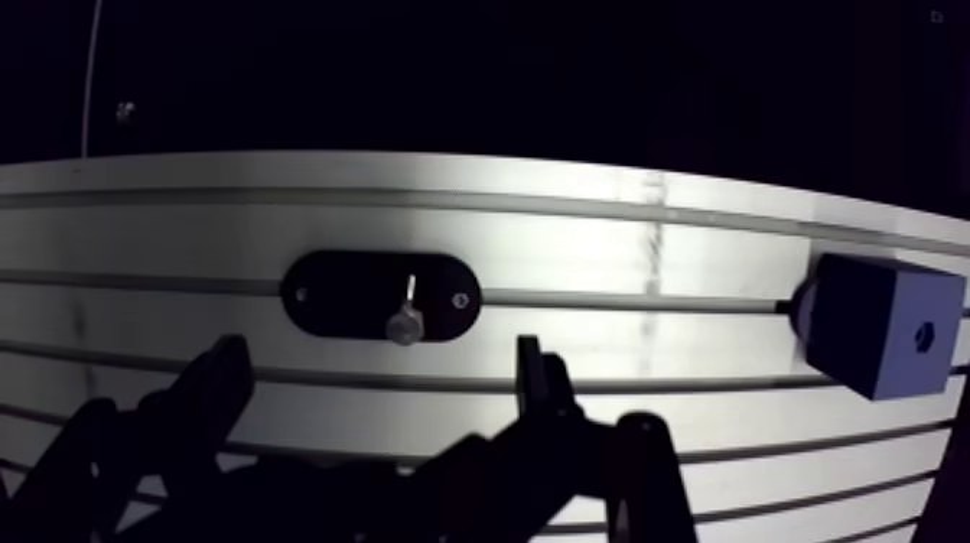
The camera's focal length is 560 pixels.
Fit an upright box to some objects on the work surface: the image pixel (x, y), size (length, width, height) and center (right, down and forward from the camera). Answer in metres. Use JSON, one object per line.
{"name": "blue box", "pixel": [881, 328], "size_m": [0.089, 0.075, 0.072], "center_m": [0.243, 0.027, 0.279]}

